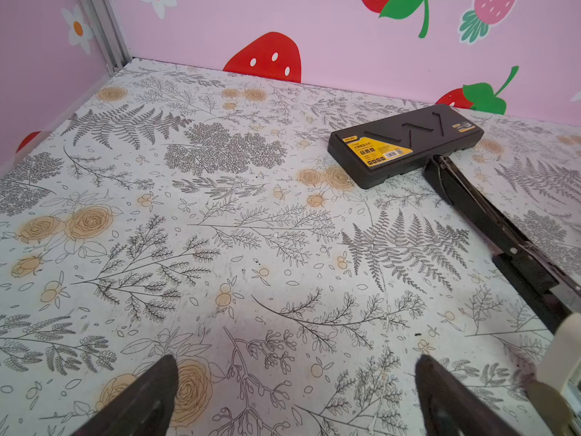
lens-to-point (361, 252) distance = 254 mm
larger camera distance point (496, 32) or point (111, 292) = Point (496, 32)
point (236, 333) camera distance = 196 mm
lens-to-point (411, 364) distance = 191 mm
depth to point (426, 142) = 345 mm
